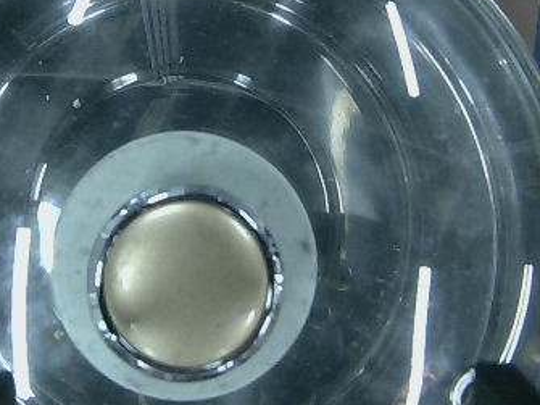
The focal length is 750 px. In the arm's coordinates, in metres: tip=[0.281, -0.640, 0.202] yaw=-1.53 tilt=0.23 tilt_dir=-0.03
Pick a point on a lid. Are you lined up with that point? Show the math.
Lid: pixel (186, 147)
Spot straight below the gripper: (237, 377)
Error right in the image ≈ -0.010 m
Error up in the image ≈ 0.051 m
Image right, in the arm's axes = (cos(yaw), sin(yaw)) = (cos(-1.53), sin(-1.53)) = (0.041, -0.999)
Image up, in the arm's axes = (-sin(yaw), cos(yaw)) = (0.999, 0.041)
Move = error right * image right + error up * image up = -0.010 * (0.041, -0.999) + 0.051 * (0.999, 0.041) = (0.051, 0.012) m
Target = tip + move = (0.281, -0.640) + (0.051, 0.012) = (0.332, -0.628) m
Length of the move = sqrt(0.051^2 + 0.012^2) = 0.052 m
Lined up (within 0.02 m)? 0.052 >= 0.02, so no
